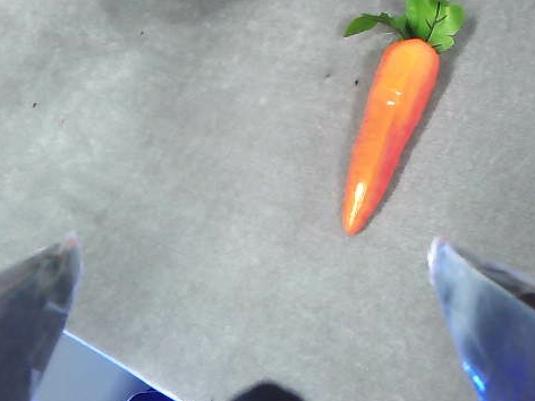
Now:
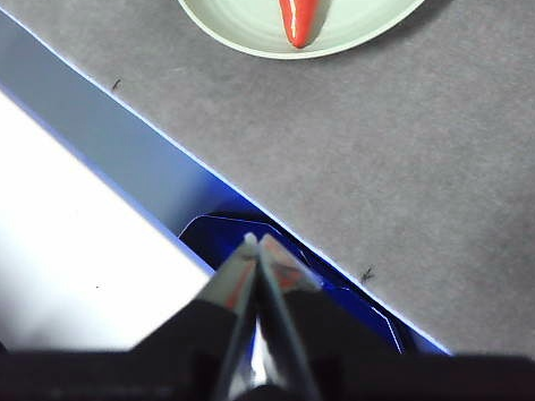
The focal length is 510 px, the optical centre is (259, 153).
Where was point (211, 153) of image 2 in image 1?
[71, 319]
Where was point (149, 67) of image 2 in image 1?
[16, 252]
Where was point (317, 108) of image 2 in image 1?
[158, 260]
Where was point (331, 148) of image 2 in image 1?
[171, 294]
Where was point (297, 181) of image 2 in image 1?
[145, 329]
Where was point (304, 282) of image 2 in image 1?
on the gripper
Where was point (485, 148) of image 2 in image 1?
[288, 269]
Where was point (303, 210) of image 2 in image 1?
[152, 355]
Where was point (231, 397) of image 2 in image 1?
on the gripper
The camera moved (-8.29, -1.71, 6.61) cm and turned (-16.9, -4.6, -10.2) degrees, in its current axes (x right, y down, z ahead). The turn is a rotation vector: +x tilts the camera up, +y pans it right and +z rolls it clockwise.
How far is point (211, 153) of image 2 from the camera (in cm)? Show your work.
Same point in image 1: (71, 319)
Lens distortion: small
With the camera's turn undone = (71, 319) rotated by (16.9, 4.6, 10.2) degrees = (111, 132)
Parallax in x = 111 − 211 = -100 px
Pixels from centre = 111 − 259 = -148 px
Depth = (focal length × move right − pixels from centre × move ahead) / parallax = (510 × (-8.29) − (-148) × 6.61) / (-100) = (-4227.9 − (-978.28)) / (-100) = -3249.62 / (-100) = 32.5 cm
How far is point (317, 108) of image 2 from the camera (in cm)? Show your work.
Same point in image 1: (158, 260)
Lens distortion: small
With the camera's turn undone = (158, 260) rotated by (16.9, 4.6, 10.2) degrees = (197, 93)
Parallax in x = 197 − 317 = -120 px
Pixels from centre = 197 − 259 = -62 px
Depth = (focal length × move right − pixels from centre × move ahead) / parallax = (510 × (-8.29) − (-62) × 6.61) / (-120) = (-4227.9 − (-409.82)) / (-120) = -3818.08 / (-120) = 31.8 cm
